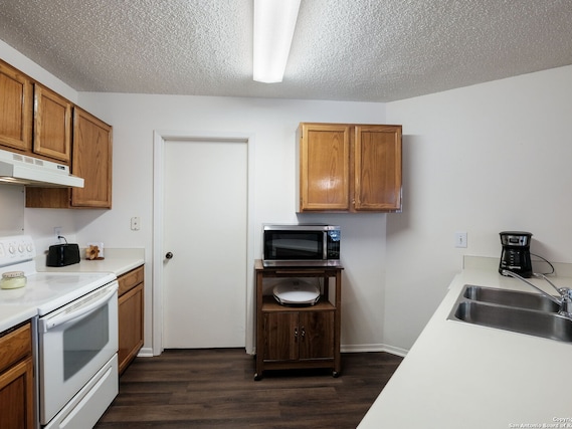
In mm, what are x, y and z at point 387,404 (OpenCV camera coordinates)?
(236, 445, 633)

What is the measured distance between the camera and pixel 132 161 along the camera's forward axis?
90.8 inches

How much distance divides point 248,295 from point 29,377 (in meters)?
1.57

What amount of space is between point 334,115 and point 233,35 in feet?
4.02

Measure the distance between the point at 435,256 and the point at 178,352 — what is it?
246 cm

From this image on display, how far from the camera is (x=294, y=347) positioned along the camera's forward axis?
6.79ft

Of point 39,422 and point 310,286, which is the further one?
point 310,286

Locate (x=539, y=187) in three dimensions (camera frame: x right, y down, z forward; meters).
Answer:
(1.86, -0.20, 2.05)

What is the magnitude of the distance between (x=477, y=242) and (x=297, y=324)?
1.59m

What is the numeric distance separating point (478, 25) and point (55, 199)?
113 inches

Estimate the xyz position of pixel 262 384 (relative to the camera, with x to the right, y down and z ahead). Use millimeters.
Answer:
(-181, 1285, 1996)

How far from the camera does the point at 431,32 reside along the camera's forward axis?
1579 mm

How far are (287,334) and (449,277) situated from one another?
145 centimetres

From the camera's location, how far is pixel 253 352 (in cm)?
241

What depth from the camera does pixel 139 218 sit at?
232cm

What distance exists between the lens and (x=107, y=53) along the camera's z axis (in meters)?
1.71

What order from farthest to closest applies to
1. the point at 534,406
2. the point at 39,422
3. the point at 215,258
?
1. the point at 215,258
2. the point at 39,422
3. the point at 534,406

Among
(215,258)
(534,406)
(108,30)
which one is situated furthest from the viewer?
(215,258)

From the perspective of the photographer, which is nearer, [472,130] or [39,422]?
[39,422]

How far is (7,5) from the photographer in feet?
4.25

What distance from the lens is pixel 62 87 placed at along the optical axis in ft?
6.86

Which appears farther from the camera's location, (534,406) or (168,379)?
(168,379)

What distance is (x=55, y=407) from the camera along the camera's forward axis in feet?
3.96
